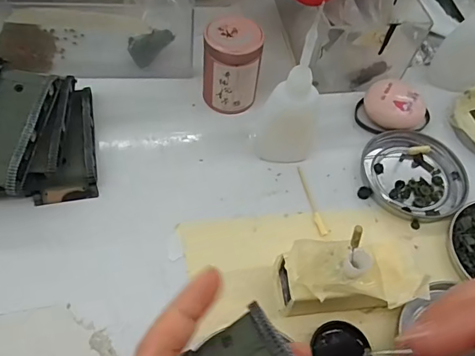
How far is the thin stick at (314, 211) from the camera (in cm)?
31.7
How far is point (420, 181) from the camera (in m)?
0.331
